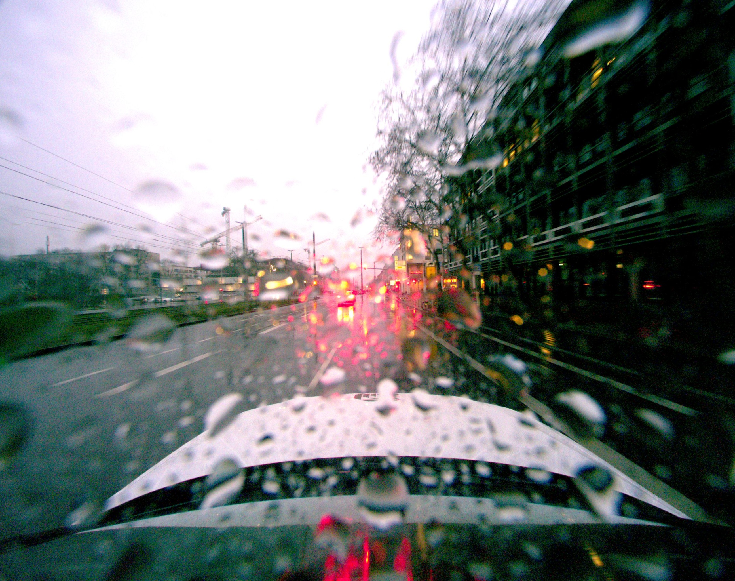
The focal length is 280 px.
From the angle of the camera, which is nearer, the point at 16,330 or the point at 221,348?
the point at 221,348

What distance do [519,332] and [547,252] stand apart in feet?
48.6

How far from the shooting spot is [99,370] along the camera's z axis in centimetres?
558

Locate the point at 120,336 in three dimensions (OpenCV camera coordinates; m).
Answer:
(-8.68, 1.62, 9.49)

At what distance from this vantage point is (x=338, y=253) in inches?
2021

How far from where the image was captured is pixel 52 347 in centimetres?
746

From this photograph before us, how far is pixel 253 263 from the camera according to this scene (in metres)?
25.3

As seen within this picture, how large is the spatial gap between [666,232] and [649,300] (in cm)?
391

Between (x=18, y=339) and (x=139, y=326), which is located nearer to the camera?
(x=18, y=339)

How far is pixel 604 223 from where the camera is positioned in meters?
15.5

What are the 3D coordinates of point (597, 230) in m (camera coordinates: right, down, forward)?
(14.15, -3.64, 17.34)

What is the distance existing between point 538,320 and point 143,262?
31692 millimetres

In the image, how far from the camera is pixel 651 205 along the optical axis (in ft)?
45.9

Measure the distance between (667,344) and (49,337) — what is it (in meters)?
18.6

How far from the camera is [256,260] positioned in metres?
25.3

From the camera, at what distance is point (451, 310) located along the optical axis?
19046mm

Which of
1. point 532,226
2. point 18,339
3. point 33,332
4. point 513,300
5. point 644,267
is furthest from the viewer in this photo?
point 532,226

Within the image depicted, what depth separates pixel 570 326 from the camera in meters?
9.61

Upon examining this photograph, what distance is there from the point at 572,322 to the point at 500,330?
2.88 metres

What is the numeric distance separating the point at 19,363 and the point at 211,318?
339 inches

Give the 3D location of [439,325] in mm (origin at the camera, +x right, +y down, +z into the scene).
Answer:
(4797, 2604, 19639)

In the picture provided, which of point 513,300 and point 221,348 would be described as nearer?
point 221,348

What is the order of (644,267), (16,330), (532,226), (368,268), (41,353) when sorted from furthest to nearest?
(368,268)
(532,226)
(644,267)
(16,330)
(41,353)
